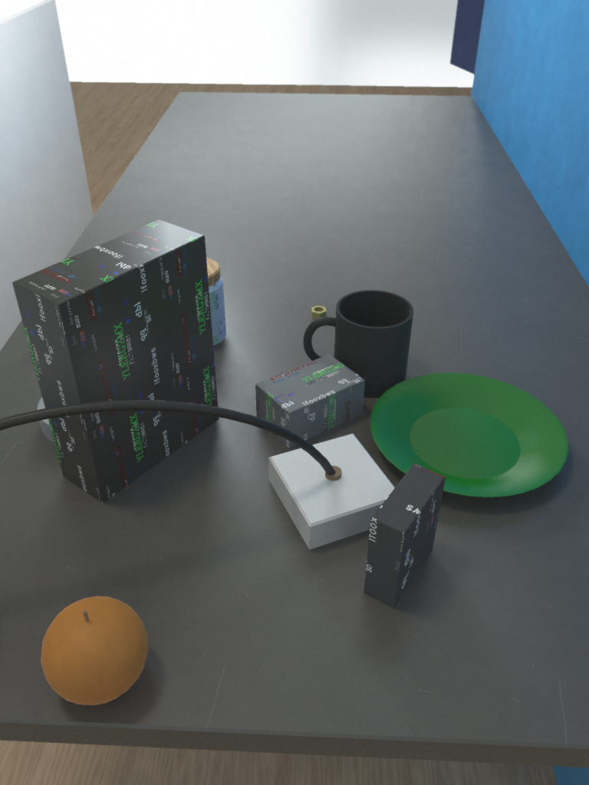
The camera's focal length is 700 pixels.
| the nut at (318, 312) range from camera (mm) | 951 |
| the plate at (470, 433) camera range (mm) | 757 |
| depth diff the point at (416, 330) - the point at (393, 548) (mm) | 391 |
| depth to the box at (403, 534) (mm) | 528 |
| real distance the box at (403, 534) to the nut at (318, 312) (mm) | 477 |
